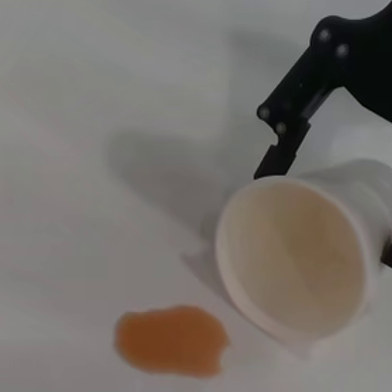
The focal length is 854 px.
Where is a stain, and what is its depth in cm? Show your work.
Pixel: (170, 340)
Edge pixels: (114, 333), (226, 344)
Span in pixels = √((226 - 114)² + (344 - 333)²) = 113 px
True span ≈ 4.7 cm
Depth = focal length × true span / span in pixels = 854 × 4.7 / 113 = 35.5 cm
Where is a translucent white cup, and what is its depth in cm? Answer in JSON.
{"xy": [300, 257], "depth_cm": 38.0}
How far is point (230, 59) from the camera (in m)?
0.543
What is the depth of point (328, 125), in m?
0.517
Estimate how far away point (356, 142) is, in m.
0.512
